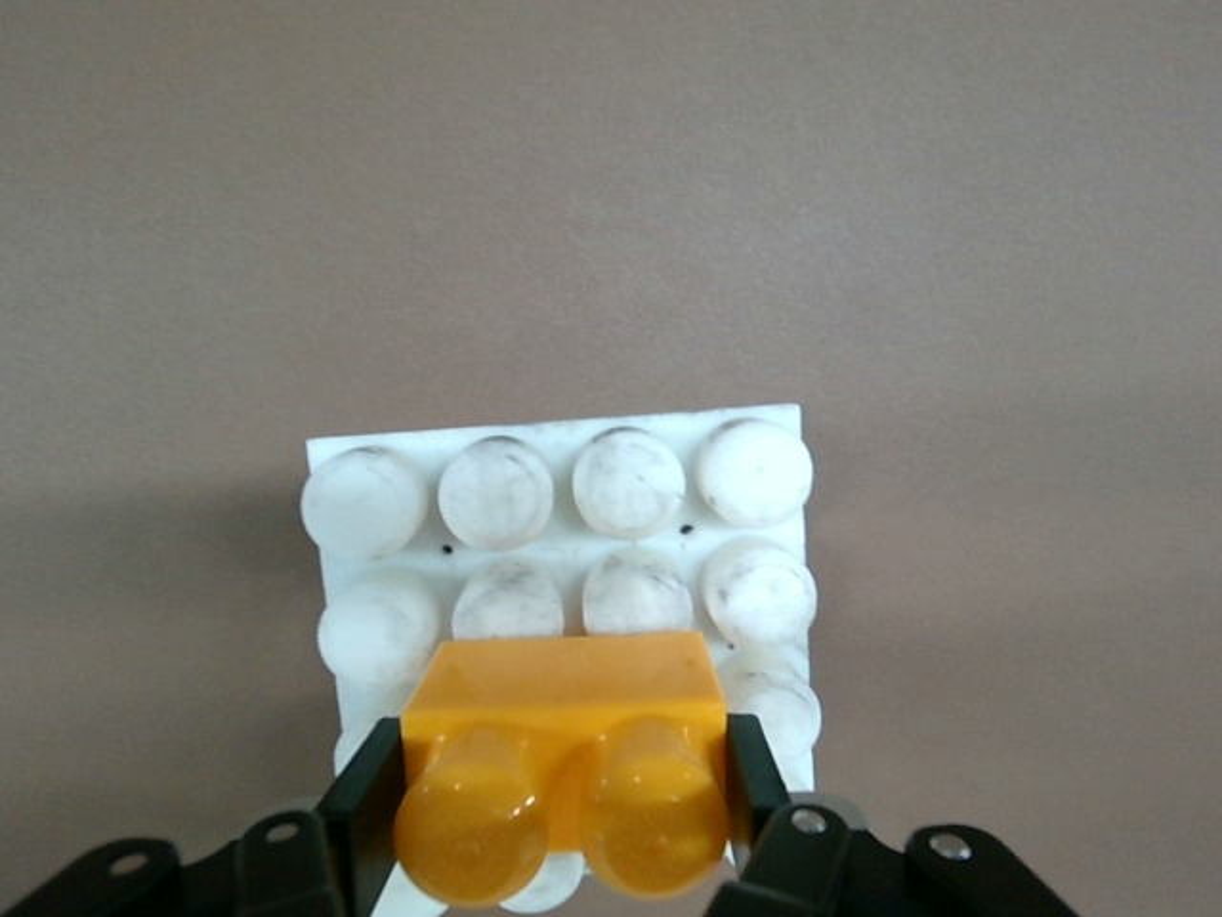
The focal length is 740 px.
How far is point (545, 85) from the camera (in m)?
0.186
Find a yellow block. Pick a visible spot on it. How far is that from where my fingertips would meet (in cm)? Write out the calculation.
Where the fingertips would meet: pixel (570, 746), depth ≈ 16.4 cm
Yellow block: pixel (558, 744), depth ≈ 13.7 cm
Ahead = object depth − fingertip depth = 13.7 − 16.4 = -2.7 cm
Right of the fingertips ≈ 0.0 cm
Down from the fingertips ≈ -1.1 cm
Total distance = √(ahead² + right² + down²) = √((-2.7)² + 0.0² + (-1.1)²) = 2.9 cm
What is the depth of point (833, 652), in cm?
21.0
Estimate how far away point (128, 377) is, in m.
0.186
